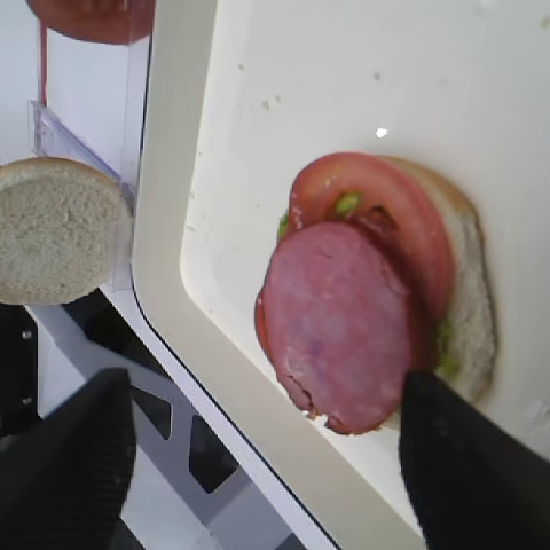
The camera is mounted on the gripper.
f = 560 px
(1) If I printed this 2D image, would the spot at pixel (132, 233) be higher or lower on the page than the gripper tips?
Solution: higher
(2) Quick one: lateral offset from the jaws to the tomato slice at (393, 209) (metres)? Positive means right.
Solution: +0.04
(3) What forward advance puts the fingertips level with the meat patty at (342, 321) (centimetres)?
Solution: 5
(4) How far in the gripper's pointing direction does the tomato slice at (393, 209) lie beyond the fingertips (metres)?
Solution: 0.05
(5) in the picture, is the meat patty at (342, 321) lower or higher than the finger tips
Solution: higher
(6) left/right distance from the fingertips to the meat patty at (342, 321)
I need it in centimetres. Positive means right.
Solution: +2
